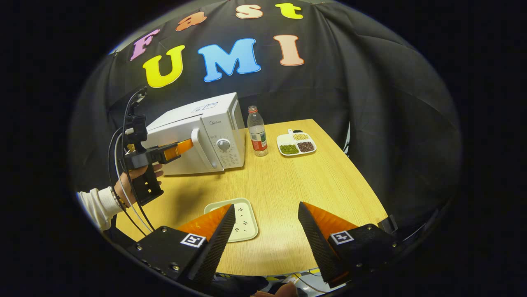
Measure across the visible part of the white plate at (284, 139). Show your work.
Physical span ~ 16.0 cm
Opposite edges: (277, 144), (312, 139)
Apparent span = sqrt((312 - 277)**2 + (144 - 139)**2) = 35 px
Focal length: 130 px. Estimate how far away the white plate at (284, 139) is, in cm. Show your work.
Depth = focal length * physical span / apparent span = 130 * 16.0 / 35 = 59.4 cm
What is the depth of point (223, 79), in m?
0.58
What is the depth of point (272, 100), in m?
0.68
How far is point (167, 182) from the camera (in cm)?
46.5
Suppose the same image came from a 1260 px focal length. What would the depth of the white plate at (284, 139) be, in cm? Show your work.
Depth = focal length * physical span / apparent span = 1260 * 16.0 / 35 = 576.0 cm
